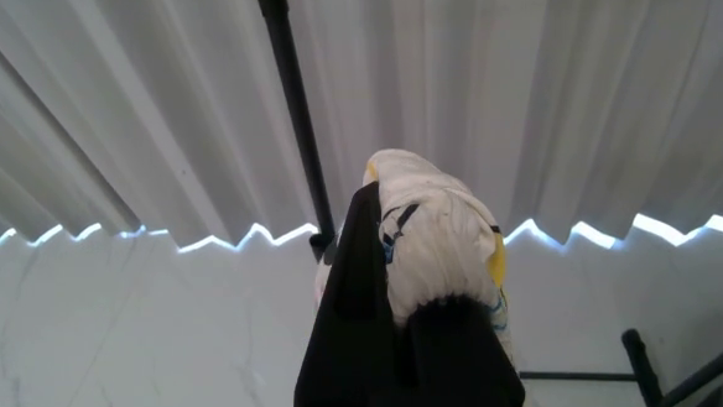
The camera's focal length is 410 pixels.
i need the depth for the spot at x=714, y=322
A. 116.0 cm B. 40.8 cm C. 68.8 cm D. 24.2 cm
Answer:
A
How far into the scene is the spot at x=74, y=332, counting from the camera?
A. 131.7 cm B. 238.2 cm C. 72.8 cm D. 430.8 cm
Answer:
A
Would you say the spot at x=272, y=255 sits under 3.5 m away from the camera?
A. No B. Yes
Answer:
B
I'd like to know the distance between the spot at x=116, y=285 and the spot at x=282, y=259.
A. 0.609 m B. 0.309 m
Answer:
A
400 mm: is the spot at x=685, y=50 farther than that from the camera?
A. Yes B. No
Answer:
A
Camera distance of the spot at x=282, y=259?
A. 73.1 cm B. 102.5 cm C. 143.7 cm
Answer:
C
